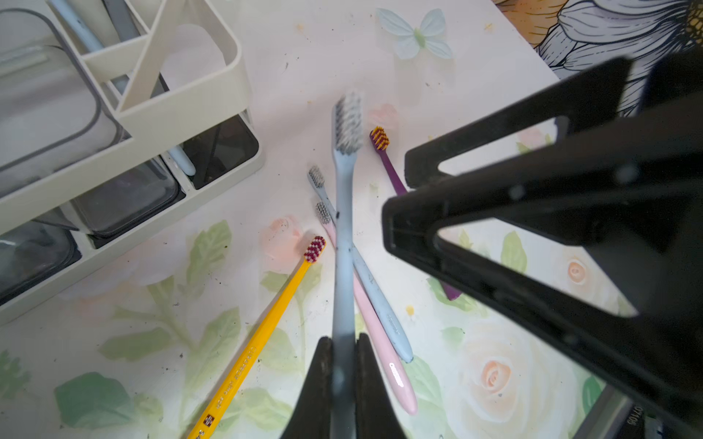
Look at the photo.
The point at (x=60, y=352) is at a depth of 17.4 cm.
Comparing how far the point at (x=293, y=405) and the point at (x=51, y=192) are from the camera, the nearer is the point at (x=51, y=192).
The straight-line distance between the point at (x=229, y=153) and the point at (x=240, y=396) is 18.7 cm.
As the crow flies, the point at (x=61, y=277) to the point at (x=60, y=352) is 4.9 cm.
